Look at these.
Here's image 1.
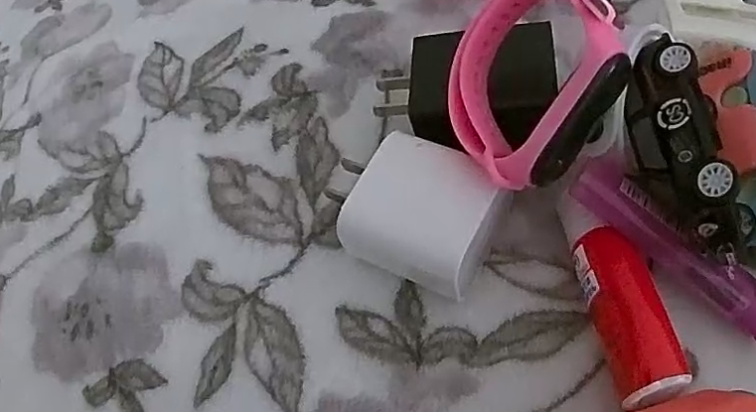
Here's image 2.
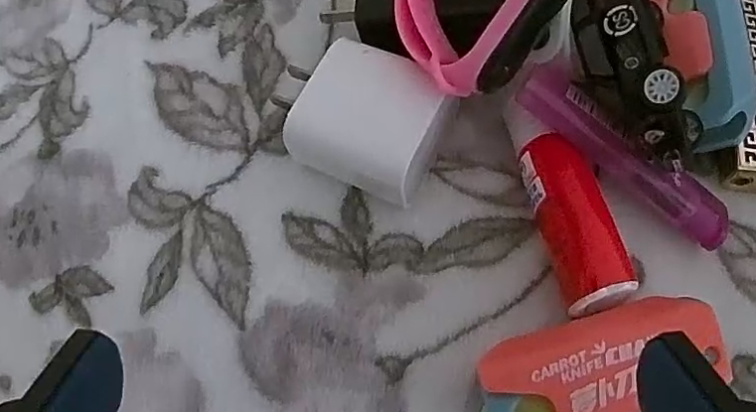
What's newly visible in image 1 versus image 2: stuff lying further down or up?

up

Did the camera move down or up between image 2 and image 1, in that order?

up

